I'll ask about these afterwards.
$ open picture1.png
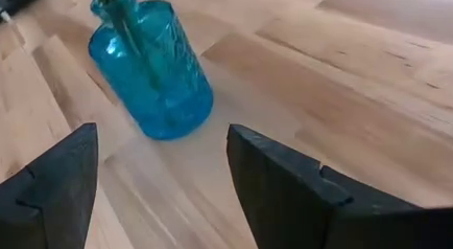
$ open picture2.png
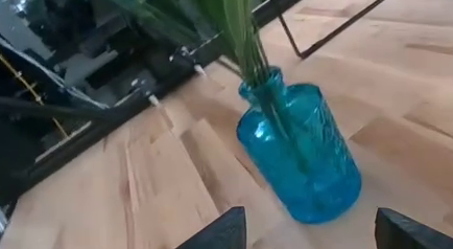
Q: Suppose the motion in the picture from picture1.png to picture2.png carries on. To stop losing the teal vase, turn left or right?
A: right
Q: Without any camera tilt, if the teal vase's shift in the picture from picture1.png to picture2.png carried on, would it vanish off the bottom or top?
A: bottom
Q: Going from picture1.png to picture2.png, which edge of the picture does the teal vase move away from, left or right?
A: left
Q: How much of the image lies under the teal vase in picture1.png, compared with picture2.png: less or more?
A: more
